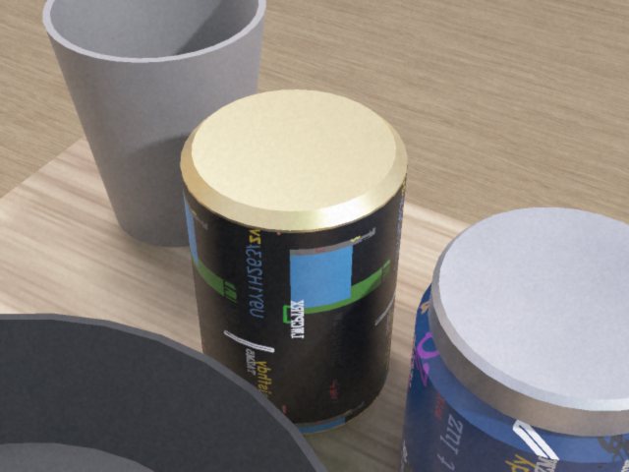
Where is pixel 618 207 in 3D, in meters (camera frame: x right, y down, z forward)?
(0.487, -0.045, 1.424)

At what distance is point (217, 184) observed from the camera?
0.27 m

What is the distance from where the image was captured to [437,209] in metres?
1.42

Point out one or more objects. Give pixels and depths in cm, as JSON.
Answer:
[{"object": "can", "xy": [297, 248], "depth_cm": 26.8}]

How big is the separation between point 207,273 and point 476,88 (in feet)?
4.80

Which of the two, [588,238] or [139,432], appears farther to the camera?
[139,432]

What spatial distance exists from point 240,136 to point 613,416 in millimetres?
143

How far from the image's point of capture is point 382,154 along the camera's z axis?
28.4cm

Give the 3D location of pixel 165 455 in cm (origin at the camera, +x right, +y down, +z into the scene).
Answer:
(-5.3, 7.8, 31.7)

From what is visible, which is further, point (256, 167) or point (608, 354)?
point (256, 167)

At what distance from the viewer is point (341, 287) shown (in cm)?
28.4

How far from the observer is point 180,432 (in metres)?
0.31

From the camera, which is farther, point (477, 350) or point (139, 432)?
point (139, 432)

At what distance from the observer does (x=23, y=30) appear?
1.84 m

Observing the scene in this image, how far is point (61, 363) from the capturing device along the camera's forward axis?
32.2 centimetres

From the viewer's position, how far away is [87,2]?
390 millimetres

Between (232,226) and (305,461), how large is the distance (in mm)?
77

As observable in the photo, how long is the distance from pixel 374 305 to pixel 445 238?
126 millimetres
